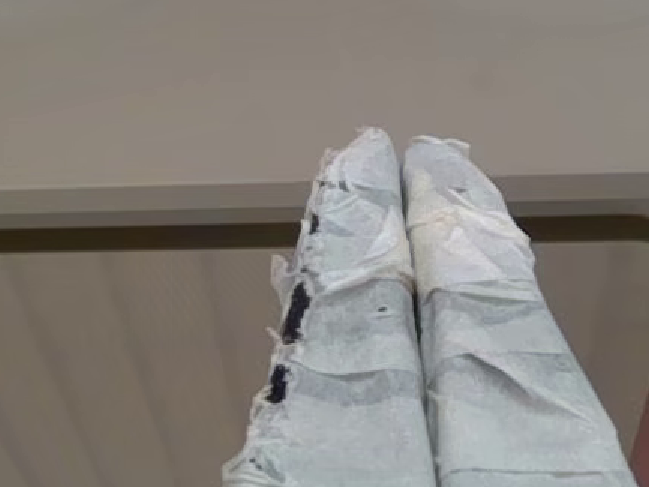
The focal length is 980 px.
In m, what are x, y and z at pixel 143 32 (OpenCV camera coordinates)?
(-0.088, -0.102, 0.467)

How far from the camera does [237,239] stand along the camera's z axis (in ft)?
1.334

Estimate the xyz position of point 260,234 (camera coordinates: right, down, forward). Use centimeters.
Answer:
(-2.7, -0.4, 40.7)

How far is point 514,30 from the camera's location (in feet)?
1.472

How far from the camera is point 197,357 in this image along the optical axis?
0.457 meters

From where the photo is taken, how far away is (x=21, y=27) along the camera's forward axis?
18.69 inches

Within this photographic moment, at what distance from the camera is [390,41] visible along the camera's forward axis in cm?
44.9

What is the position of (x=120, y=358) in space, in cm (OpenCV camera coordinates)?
(-9.7, 5.5, 45.8)

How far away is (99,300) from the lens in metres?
0.429

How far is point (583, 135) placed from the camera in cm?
39.6

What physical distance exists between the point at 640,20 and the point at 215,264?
0.227 metres

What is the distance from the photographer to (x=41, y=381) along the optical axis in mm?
472

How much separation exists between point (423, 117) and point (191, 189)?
0.338 feet

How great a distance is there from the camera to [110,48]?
458 mm
